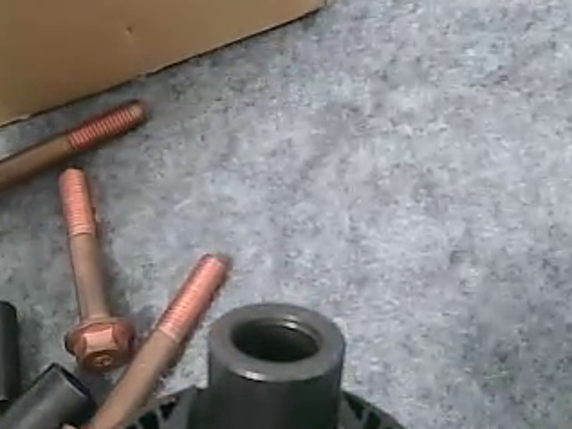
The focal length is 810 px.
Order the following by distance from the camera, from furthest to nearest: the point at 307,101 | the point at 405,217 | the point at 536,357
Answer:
the point at 307,101 > the point at 405,217 > the point at 536,357

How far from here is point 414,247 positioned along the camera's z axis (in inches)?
9.79

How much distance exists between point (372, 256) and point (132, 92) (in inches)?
4.53

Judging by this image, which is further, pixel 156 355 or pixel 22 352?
pixel 22 352

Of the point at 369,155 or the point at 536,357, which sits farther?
the point at 369,155

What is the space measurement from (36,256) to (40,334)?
2.9 centimetres

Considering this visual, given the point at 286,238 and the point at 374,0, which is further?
the point at 374,0

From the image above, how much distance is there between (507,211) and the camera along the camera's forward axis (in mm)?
248

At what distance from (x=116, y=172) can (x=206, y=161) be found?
3.3 cm

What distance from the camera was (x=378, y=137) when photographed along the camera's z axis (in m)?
0.271

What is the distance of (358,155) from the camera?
27.0 centimetres

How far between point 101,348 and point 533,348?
12.5 centimetres

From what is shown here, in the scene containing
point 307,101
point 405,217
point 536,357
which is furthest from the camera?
point 307,101

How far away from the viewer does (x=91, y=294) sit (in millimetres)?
254

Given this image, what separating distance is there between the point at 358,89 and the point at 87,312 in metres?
0.117

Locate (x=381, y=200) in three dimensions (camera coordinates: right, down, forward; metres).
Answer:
(0.031, -0.004, 0.259)

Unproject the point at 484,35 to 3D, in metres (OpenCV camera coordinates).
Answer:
(0.068, -0.061, 0.282)

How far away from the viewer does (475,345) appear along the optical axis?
0.229 meters

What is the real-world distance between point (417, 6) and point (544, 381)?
14.3cm

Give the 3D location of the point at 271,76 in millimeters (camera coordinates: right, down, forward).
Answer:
(-5, -49, 295)

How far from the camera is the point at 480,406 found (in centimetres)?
22.1

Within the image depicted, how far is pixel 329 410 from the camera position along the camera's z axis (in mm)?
114

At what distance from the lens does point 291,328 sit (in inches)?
4.90
